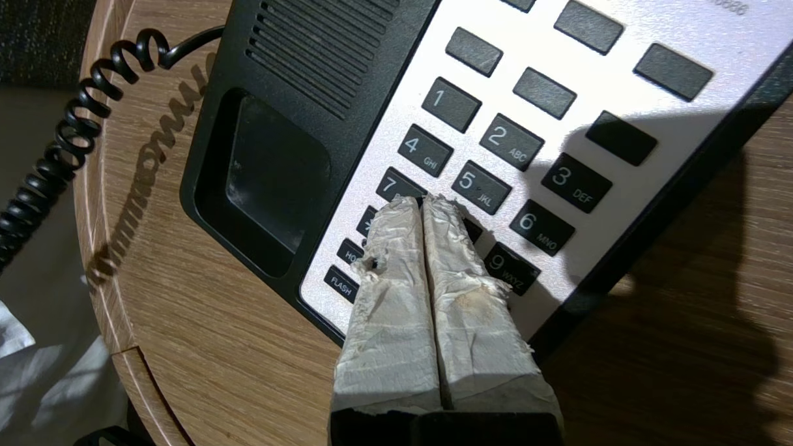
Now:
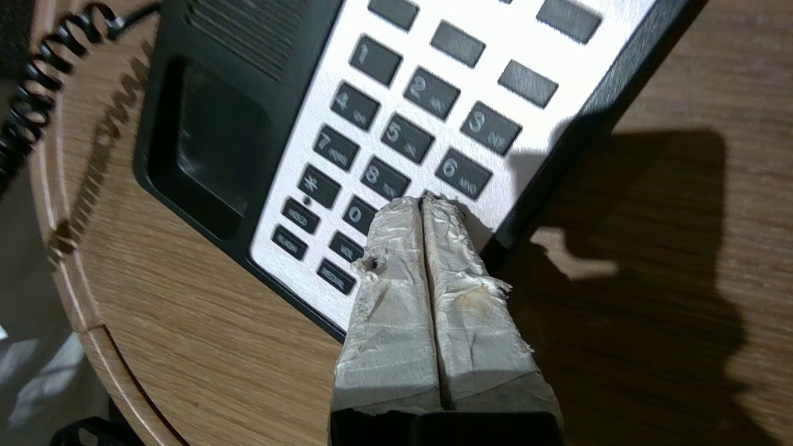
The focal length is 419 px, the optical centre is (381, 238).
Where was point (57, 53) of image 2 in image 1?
[109, 79]
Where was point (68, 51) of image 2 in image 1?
[120, 77]
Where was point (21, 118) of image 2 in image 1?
[66, 143]
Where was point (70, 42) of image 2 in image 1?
[122, 68]
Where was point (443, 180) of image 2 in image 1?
[518, 233]
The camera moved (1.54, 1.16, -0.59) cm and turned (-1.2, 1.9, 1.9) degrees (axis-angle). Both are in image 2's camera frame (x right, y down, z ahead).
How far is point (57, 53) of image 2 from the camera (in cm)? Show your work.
Match in image 1: (109, 79)
Lens distortion: small
Corrected for the turn = (109, 79) rotated by (1.2, -1.9, -1.9) degrees = (81, 75)
Parallax in x = 81 − 57 = 24 px
Pixels from centre = 81 − 381 = -300 px
Depth = (focal length × move right − pixels from centre × move ahead) / parallax = (419 × 1.54 − (-300) × (-0.59)) / 24 = (645.26 − 177) / 24 = 468.26 / 24 = 19.5 cm
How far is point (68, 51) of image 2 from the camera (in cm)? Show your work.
Match in image 1: (120, 77)
Lens distortion: small
Corrected for the turn = (120, 77) rotated by (1.2, -1.9, -1.9) degrees = (92, 72)
Parallax in x = 92 − 68 = 24 px
Pixels from centre = 92 − 381 = -289 px
Depth = (focal length × move right − pixels from centre × move ahead) / parallax = (419 × 1.54 − (-289) × (-0.59)) / 24 = (645.26 − 170.51) / 24 = 474.75 / 24 = 19.8 cm
